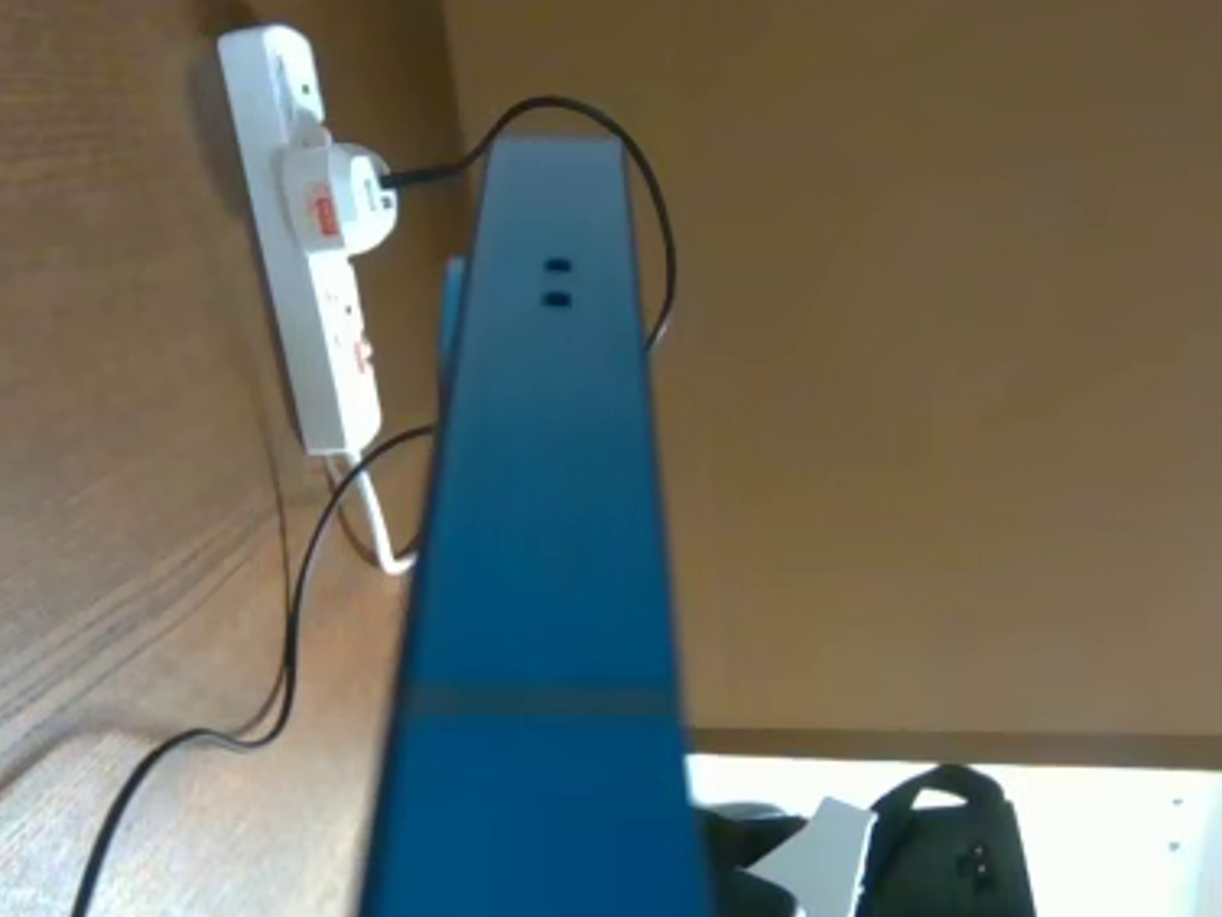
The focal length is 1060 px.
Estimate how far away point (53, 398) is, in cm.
36.7
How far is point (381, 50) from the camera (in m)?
0.70
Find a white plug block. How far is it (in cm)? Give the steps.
Position in the image: (313, 180)
Opposite edges: (262, 249), (393, 223)
Span in the image = sqrt((393 - 262)^2 + (249 - 223)^2) = 134 px
Actual span ≈ 6.5 cm
Depth = focal length * actual span / span in the image = 1060 * 6.5 / 134 = 51.4 cm
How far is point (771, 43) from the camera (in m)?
0.80
